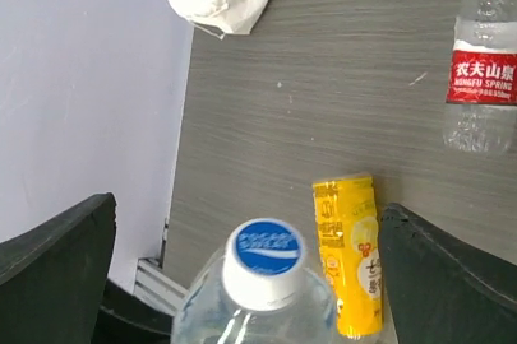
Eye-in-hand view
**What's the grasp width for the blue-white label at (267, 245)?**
Looks like 2.4cm.

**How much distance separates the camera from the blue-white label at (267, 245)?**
It's 18.5cm away.

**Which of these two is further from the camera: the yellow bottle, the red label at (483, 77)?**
the yellow bottle

